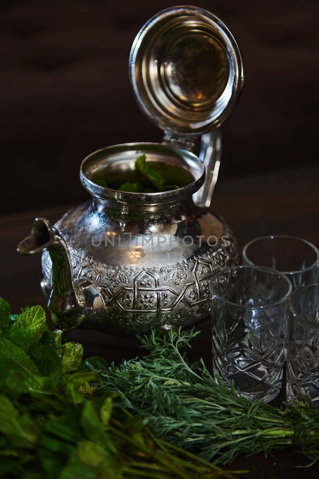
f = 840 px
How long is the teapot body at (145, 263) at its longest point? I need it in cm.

13.4 centimetres

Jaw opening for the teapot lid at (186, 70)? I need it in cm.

9.1 centimetres

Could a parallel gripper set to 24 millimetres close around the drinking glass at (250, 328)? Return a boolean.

False

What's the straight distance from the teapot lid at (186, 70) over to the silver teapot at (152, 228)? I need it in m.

0.174 metres

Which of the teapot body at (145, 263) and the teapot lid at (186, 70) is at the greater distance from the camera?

The teapot lid

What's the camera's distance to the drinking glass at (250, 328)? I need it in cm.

55.8 centimetres

